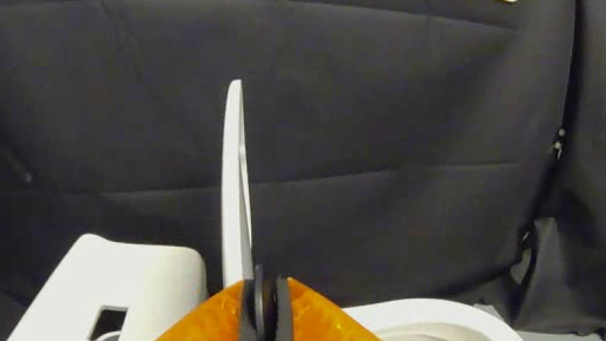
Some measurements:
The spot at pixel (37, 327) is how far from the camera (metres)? Approximately 0.299 metres.
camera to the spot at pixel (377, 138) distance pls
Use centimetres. Its depth is about 79.1 centimetres.
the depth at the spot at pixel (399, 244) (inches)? It's roughly 36.1 inches from the lens.
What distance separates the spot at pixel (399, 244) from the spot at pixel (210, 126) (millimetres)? They're about 557 millimetres apart.
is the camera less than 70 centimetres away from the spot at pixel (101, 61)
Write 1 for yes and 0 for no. 1
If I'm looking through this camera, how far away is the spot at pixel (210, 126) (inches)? Approximately 26.4 inches.
